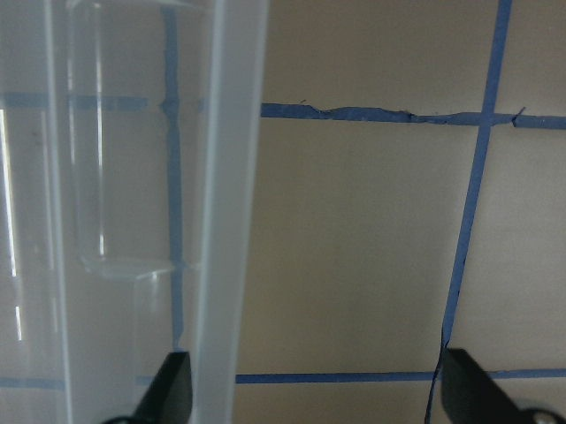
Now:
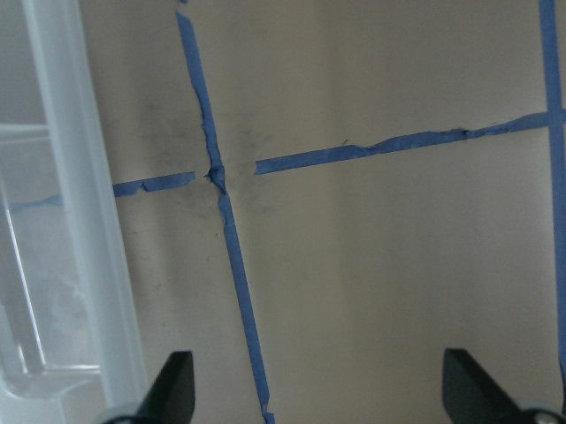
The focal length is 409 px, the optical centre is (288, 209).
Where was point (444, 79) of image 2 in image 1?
[403, 63]
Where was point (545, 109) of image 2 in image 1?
[480, 110]
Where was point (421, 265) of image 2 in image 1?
[347, 229]
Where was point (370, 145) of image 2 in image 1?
[325, 109]
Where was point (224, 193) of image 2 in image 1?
[174, 127]
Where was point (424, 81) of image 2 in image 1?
[386, 60]
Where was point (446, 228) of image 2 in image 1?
[375, 199]
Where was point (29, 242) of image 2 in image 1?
out of view
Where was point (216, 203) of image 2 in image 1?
[164, 135]
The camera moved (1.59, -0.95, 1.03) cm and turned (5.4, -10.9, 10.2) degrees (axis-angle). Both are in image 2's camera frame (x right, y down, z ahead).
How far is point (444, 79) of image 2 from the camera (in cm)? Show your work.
Same point in image 1: (403, 63)
Lens distortion: small
With the camera's turn undone = (403, 63) rotated by (-5.4, 10.9, -10.2) degrees = (461, 71)
Parallax in x = 461 - 444 = 17 px
Pixels from centre = 461 - 288 = 173 px
Depth = (focal length * move right - pixels from centre * move ahead) / parallax = (409 * 1.59 - 173 * 1.03) / 17 = (650.31 - 178.19) / 17 = 472.12 / 17 = 27.8 cm
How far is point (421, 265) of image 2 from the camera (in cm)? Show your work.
Same point in image 1: (347, 229)
Lens distortion: small
With the camera's turn undone = (347, 229) rotated by (-5.4, 10.9, -10.2) degrees = (437, 251)
Parallax in x = 437 - 421 = 16 px
Pixels from centre = 437 - 288 = 149 px
Depth = (focal length * move right - pixels from centre * move ahead) / parallax = (409 * 1.59 - 149 * 1.03) / 16 = (650.31 - 153.47) / 16 = 496.84 / 16 = 31.1 cm
